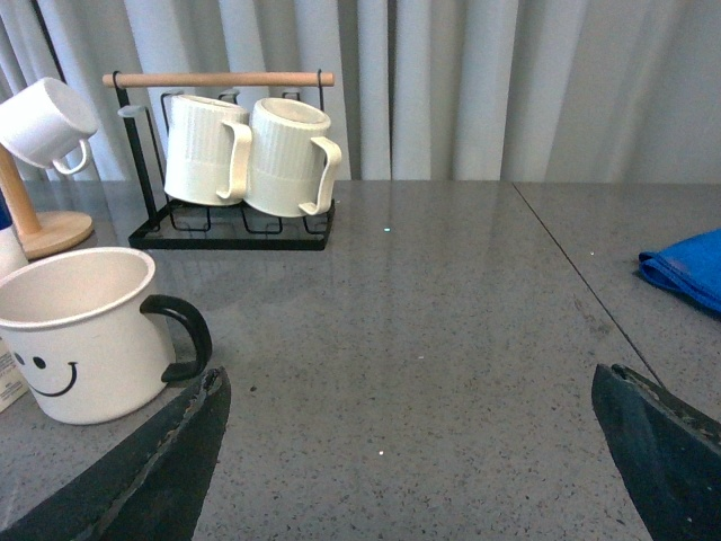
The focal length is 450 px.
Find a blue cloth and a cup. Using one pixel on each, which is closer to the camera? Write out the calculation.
Blue cloth: pixel (688, 268), depth ≈ 40.6 cm
Cup: pixel (79, 333), depth ≈ 24.8 cm
Comparison: 24.8 < 40.6
Closer: cup
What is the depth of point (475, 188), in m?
0.68
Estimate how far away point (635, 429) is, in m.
0.09
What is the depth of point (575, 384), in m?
0.32
